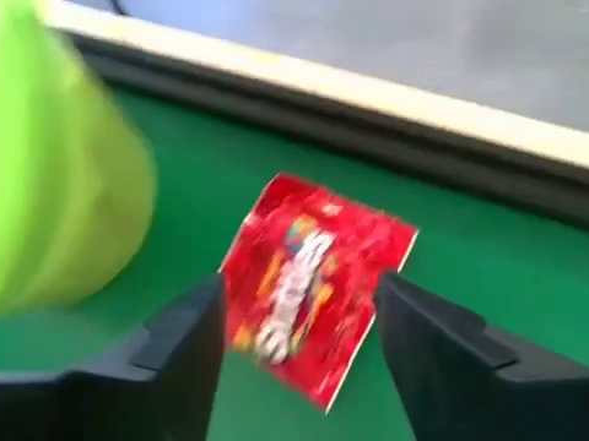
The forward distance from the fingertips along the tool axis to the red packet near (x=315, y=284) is 6 cm.
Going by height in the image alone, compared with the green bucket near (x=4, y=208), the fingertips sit lower.
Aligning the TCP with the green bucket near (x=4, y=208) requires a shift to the left.
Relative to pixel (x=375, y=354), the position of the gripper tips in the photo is higher.
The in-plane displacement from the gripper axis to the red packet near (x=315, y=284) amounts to 1 cm right and 3 cm down.
